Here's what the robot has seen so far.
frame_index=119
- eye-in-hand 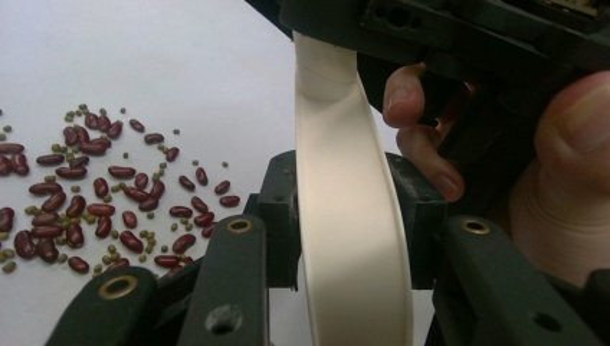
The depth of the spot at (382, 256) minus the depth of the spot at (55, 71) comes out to -0.19 m.
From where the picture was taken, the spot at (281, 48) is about 0.48 m away.
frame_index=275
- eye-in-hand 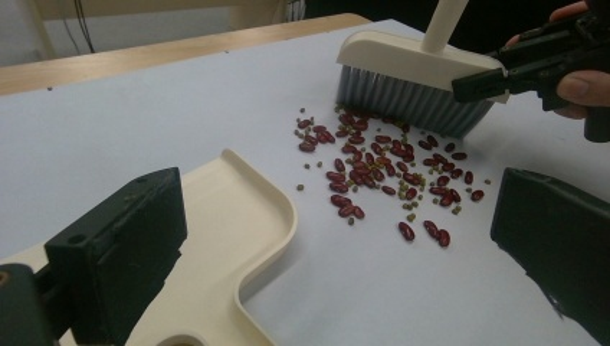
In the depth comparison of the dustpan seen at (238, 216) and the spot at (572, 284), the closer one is the spot at (572, 284).
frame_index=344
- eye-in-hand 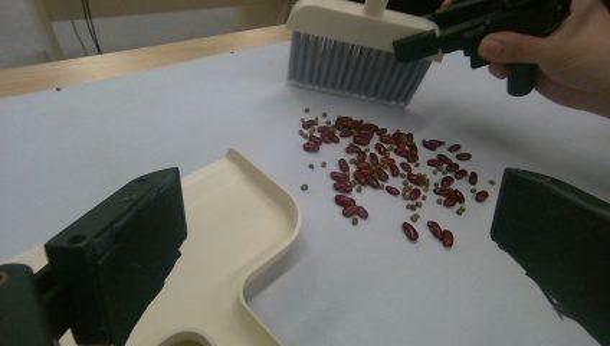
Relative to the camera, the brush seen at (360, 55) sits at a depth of 0.33 m.
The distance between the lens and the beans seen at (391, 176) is 0.28 m.
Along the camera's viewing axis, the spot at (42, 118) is 0.27 m out.
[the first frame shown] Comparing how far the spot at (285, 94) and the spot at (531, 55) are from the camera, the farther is the spot at (285, 94).
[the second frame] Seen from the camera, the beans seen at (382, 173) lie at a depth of 0.28 m.
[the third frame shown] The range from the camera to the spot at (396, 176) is 0.28 m.
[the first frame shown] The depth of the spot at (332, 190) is 0.08 m.
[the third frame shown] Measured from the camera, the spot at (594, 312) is 0.06 m away.
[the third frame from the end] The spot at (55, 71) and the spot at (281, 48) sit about 0.30 m from each other.
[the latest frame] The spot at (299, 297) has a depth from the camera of 0.19 m.
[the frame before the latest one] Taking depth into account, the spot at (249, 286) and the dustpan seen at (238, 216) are 0.05 m apart.
